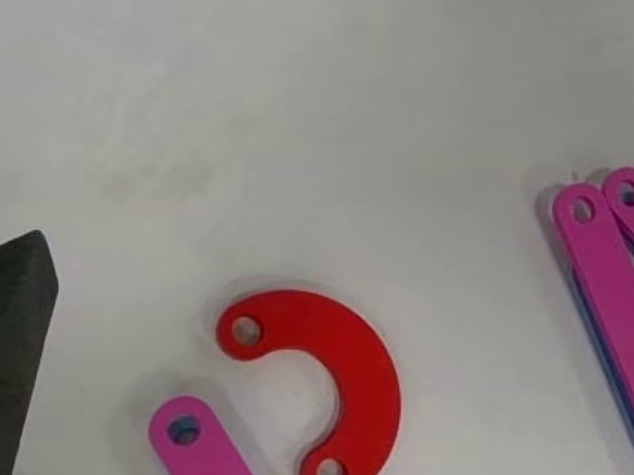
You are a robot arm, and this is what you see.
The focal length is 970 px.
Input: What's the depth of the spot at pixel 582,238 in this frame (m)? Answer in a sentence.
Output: The camera is separated from the spot at pixel 582,238 by 0.321 metres.
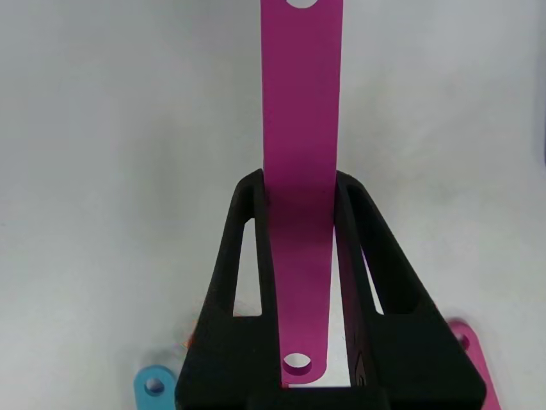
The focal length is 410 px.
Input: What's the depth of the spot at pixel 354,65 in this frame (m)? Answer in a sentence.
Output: The camera is separated from the spot at pixel 354,65 by 0.193 metres.
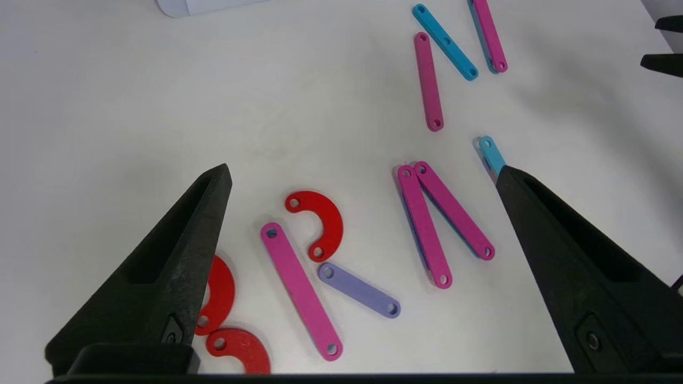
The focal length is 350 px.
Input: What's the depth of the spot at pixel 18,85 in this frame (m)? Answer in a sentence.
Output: The camera is separated from the spot at pixel 18,85 by 0.284 metres.
